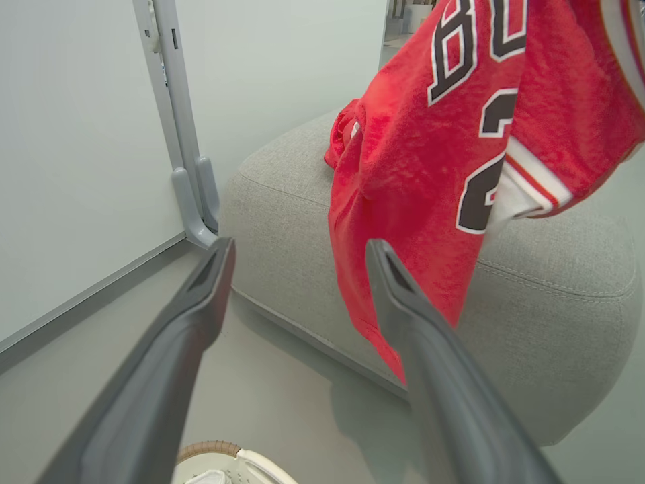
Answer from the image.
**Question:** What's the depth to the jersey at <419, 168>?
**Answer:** 21.8 cm

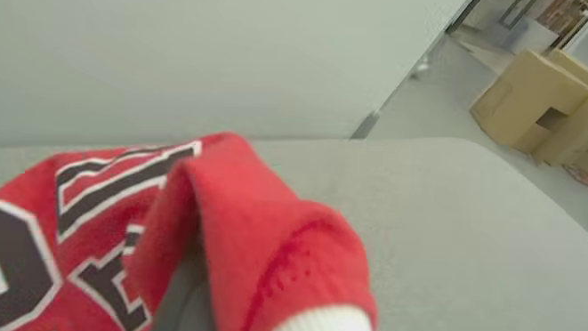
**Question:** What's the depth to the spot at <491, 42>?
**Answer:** 413.4 cm

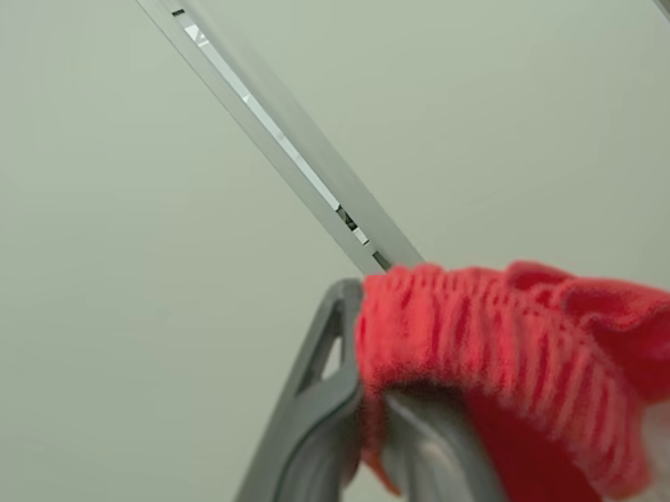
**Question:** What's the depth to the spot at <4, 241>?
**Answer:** 57.9 cm

